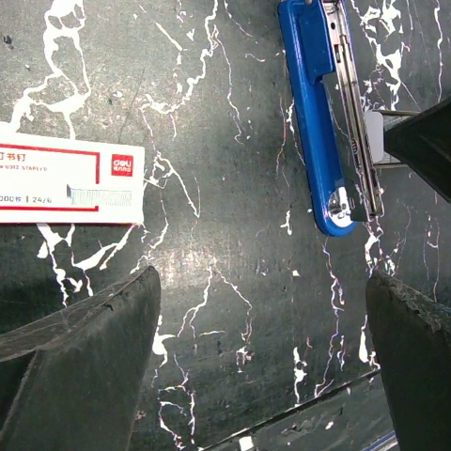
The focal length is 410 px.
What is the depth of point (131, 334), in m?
0.119
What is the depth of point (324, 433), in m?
0.307
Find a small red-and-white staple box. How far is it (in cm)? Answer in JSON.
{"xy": [55, 177], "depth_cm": 17.3}
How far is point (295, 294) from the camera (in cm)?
27.4
